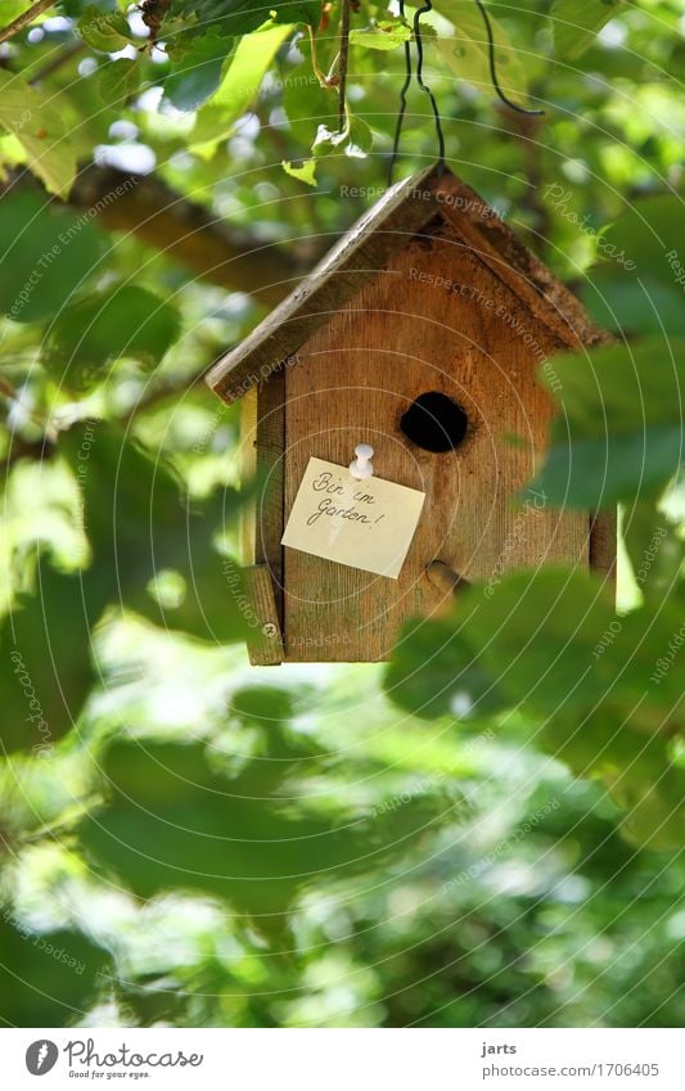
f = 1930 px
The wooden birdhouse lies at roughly 34.7 inches from the camera.
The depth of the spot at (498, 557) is 34.7 inches.
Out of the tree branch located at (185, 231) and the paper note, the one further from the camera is the tree branch.
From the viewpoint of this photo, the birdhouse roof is 32.3 inches away.
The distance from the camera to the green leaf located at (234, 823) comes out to 19.9 inches.
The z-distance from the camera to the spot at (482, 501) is 34.6 inches.
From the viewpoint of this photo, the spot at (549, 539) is 35.0 inches away.
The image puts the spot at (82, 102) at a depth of 48.1 inches.
